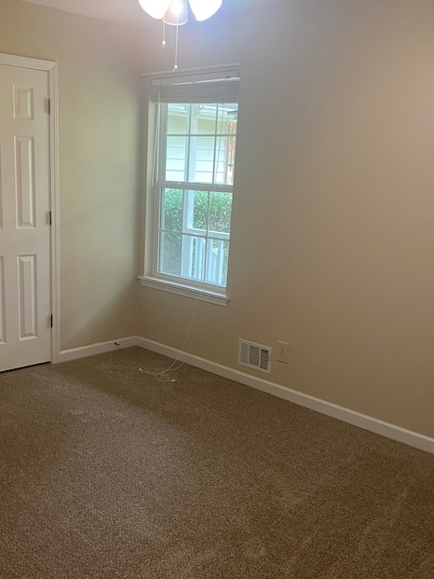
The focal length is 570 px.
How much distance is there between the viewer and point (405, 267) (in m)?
3.17

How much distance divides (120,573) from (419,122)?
8.42 feet

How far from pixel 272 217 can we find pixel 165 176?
1.14 metres

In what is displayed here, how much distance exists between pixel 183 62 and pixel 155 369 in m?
2.20

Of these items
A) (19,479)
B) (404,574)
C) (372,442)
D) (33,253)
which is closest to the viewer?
(404,574)

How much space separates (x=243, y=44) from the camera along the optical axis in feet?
12.3

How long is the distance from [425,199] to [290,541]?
1848 mm

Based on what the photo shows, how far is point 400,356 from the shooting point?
128 inches

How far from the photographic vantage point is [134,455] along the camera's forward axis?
116 inches

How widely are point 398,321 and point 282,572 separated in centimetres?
161

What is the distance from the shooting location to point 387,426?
3325 mm

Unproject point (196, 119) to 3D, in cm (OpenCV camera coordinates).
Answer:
(-15, -122, 417)

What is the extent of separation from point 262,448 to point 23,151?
2446 millimetres

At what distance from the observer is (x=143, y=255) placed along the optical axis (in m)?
4.64

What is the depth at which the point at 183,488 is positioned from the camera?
266 centimetres

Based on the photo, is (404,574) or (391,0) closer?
(404,574)

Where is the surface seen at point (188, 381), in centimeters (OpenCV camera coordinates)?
(-20, 65, 399)

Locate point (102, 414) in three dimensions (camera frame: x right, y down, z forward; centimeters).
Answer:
(-69, 75, 340)

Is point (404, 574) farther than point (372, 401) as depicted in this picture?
No

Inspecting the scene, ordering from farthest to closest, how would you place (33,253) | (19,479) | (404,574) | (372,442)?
(33,253), (372,442), (19,479), (404,574)

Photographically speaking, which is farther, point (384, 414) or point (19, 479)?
point (384, 414)

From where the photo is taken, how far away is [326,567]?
218 centimetres

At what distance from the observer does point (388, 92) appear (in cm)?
314
